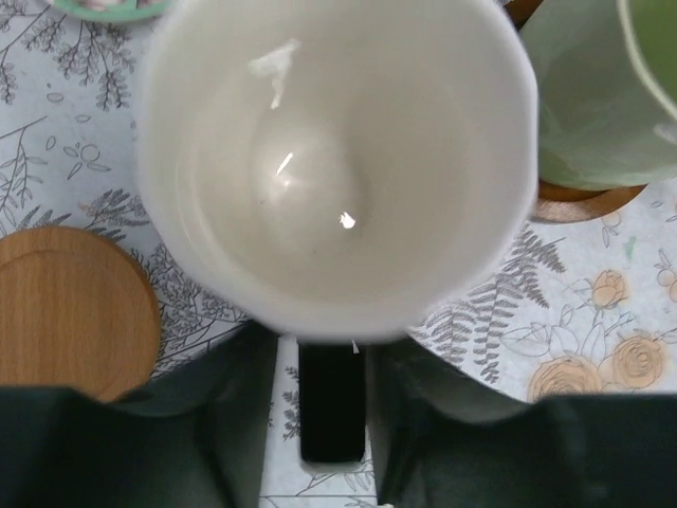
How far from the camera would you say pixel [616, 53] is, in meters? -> about 0.129 m
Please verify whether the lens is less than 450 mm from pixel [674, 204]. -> yes
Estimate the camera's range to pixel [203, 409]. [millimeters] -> about 65 mm
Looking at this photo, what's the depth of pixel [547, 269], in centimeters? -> about 22.4 cm
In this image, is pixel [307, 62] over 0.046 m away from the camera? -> yes
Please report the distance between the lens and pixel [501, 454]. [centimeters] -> about 4.6 cm
